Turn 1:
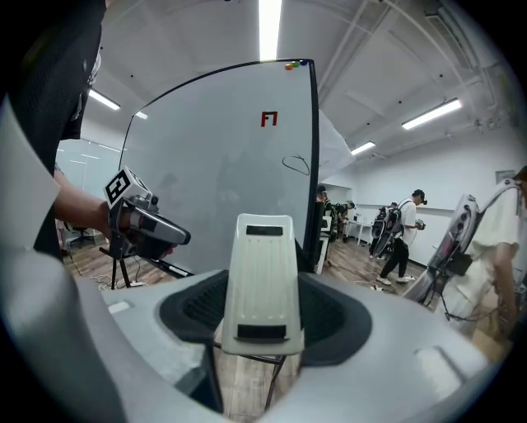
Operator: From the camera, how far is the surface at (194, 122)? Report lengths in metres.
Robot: Approximately 0.40 m.
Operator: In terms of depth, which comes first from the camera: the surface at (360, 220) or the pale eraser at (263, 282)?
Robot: The pale eraser at (263, 282).
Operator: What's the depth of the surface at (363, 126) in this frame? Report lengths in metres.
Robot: Approximately 2.39 m.
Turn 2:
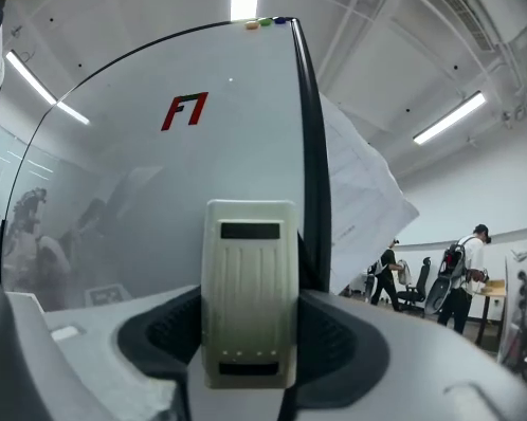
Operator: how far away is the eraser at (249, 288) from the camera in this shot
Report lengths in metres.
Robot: Approximately 0.08 m.
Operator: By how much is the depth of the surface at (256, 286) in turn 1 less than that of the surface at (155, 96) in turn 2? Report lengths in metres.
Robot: 0.09 m.
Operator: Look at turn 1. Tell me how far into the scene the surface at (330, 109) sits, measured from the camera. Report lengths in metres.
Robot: Approximately 2.22 m.
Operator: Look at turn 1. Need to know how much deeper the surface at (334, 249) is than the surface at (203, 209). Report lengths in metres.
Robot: Approximately 3.27 m.
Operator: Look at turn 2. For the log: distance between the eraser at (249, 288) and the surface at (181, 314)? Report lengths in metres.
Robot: Approximately 0.04 m.
